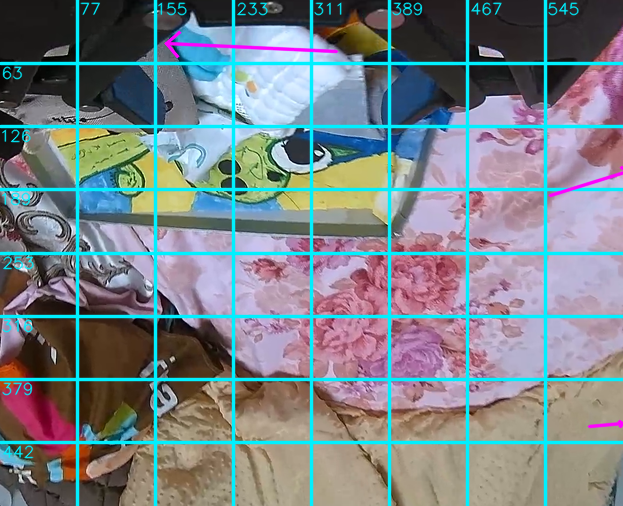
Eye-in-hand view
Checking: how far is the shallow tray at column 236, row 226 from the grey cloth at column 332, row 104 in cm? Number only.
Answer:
21.0
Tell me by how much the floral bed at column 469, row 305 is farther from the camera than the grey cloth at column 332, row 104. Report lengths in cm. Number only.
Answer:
29.2
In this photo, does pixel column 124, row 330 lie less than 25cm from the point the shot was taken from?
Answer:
No.
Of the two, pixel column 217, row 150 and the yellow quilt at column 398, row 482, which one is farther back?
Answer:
yellow quilt at column 398, row 482
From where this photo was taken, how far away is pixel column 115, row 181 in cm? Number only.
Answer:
34.8
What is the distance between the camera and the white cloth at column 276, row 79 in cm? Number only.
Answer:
18.1
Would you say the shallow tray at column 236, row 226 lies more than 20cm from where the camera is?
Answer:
Yes.
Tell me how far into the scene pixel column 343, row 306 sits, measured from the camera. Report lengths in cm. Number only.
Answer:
53.8
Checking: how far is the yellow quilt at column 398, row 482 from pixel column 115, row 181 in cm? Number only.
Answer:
75.4
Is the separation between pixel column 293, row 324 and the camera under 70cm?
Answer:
Yes.
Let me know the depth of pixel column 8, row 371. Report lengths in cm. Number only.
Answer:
38.9
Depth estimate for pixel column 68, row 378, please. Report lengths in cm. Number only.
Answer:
44.1
